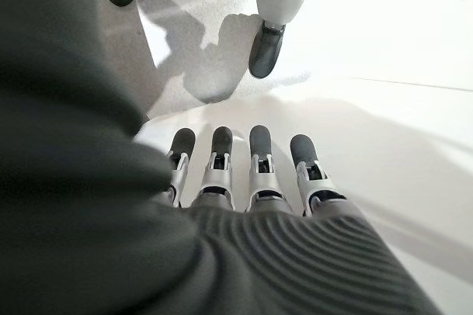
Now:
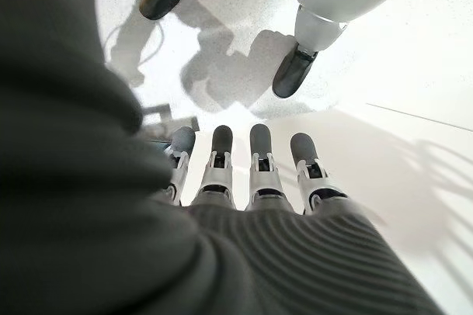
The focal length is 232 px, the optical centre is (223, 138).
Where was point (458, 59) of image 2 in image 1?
[422, 32]
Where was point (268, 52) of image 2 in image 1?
[237, 31]
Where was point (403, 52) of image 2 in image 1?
[369, 27]
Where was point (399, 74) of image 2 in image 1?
[366, 50]
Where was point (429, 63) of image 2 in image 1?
[394, 37]
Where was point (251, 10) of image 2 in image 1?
out of view
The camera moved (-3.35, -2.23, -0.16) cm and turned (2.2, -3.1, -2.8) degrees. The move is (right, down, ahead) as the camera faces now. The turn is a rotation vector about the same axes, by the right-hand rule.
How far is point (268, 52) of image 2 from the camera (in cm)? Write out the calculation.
Match in image 1: (237, 31)
Lens distortion: small
Without the rotation = (237, 31) rotated by (-2.2, 3.1, 2.8) degrees = (254, 42)
Shift in x = 254 - 268 = -14 px
Pixels from centre = 254 - 223 = 31 px
Depth = (focal length · move right - pixels from centre · move ahead) / shift = (232 · (-3.35) - 31 · (-0.16)) / (-14) = (-777.2 - (-4.96)) / (-14) = -772.24 / (-14) = 55.2 cm
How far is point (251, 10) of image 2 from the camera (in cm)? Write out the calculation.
Match in image 1: out of view, so can't triangulate
Estimated depth ≈ 54.7 cm
